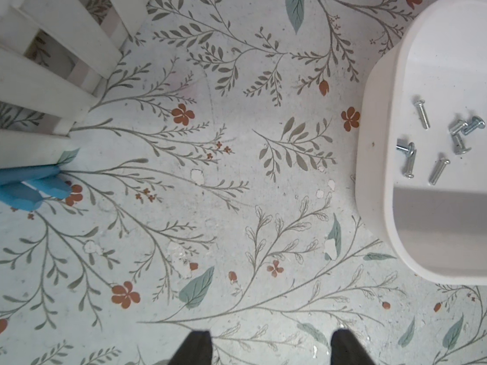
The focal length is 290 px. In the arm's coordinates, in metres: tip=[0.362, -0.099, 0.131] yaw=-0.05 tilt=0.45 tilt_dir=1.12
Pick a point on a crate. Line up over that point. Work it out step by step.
Crate: pixel (13, 56)
Going straight down, the gripper lands at: (245, 243)
Offset right in the picture: about -0.092 m
Offset up in the picture: about 0.094 m
Picture right, in the arm's axes = (cos(yaw), sin(yaw)) = (cos(-0.05), sin(-0.05)) = (0.999, -0.050)
Picture up, in the arm's axes = (-sin(yaw), cos(yaw)) = (0.050, 0.999)
Move = offset right * picture right + offset up * picture up = -0.092 * (0.999, -0.050) + 0.094 * (0.050, 0.999) = (-0.087, 0.099) m
Goal = tip + move = (0.362, -0.099) + (-0.087, 0.099) = (0.275, 0.000) m
Length of the move = sqrt((-0.087)^2 + 0.099^2) = 0.132 m
Lined up to begin with (within 0.02 m)? 0.132 >= 0.02, so no
